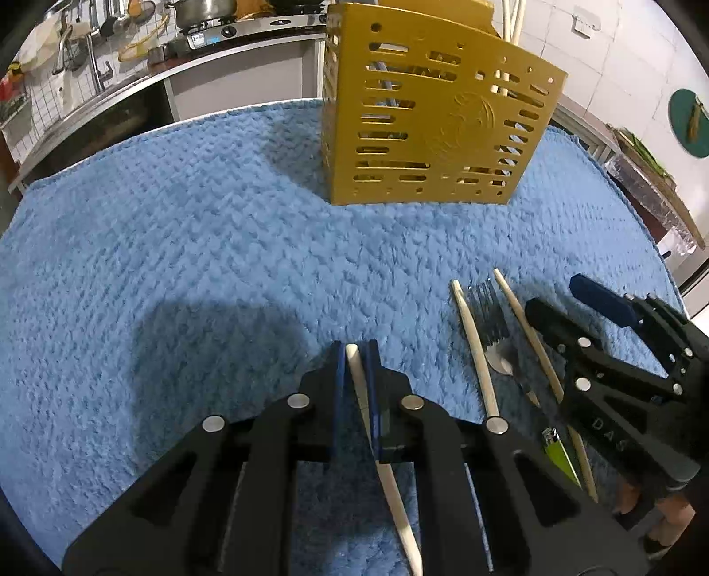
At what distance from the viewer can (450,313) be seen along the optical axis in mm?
144

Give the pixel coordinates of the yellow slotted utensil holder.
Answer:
(434, 119)

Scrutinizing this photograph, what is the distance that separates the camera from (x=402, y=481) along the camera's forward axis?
0.317 ft

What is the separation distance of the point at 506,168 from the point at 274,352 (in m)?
0.199

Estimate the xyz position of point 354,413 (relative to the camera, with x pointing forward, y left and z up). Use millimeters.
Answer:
(112, 0, -58)

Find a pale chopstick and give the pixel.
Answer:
(360, 390)

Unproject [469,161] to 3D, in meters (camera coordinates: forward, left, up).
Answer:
(0.163, -0.078, 0.083)

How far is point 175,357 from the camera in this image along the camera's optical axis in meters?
0.115

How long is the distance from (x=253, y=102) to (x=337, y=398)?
3.740ft

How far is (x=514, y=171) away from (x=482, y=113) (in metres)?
0.066

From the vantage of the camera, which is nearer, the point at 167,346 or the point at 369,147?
the point at 167,346

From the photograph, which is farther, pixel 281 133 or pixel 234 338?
pixel 281 133

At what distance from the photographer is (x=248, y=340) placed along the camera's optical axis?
0.411 feet

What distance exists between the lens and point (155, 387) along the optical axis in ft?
0.343

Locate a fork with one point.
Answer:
(492, 328)

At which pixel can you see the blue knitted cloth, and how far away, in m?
[177,248], 0.149 m

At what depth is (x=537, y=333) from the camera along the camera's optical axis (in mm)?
138

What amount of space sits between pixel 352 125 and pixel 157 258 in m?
0.145

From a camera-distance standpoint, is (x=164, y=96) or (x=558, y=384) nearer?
(x=558, y=384)

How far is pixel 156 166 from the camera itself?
0.642ft

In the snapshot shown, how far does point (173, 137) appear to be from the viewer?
0.739ft
